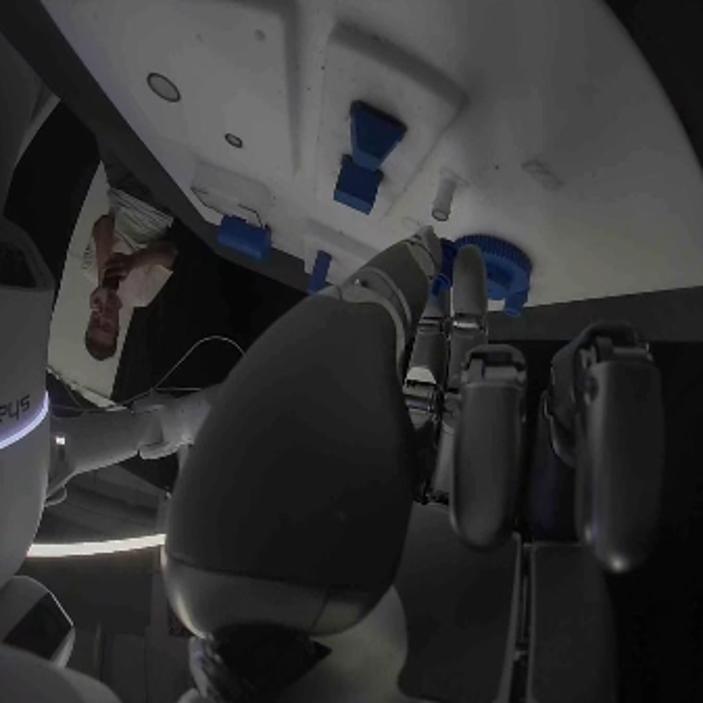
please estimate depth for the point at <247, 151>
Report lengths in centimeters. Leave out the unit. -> 15.7
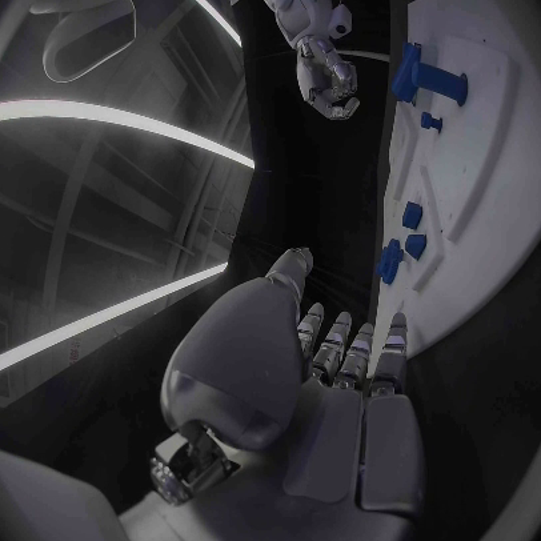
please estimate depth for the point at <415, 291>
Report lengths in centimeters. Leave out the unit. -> 15.6
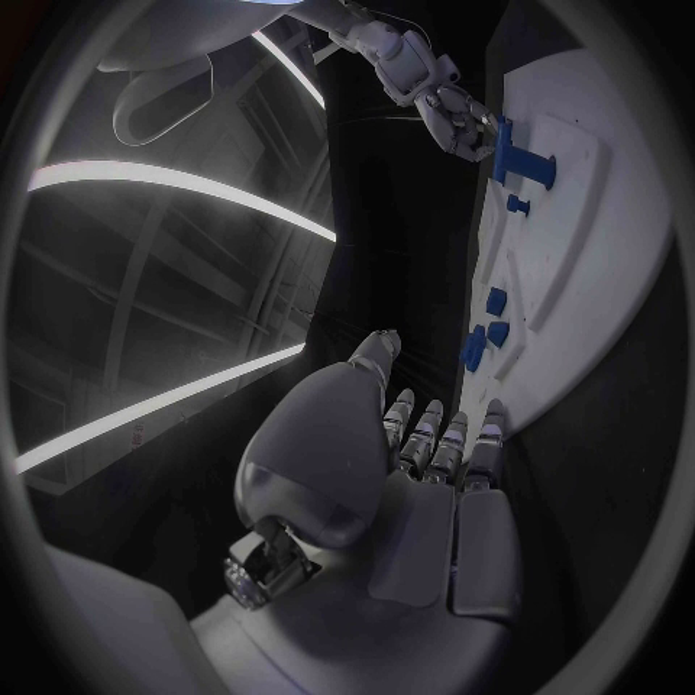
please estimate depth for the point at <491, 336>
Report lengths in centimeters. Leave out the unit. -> 15.3
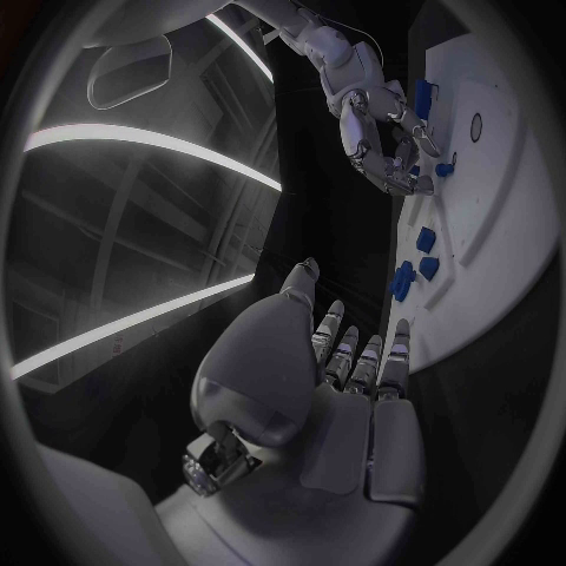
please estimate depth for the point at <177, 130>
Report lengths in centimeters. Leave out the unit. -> 146.1
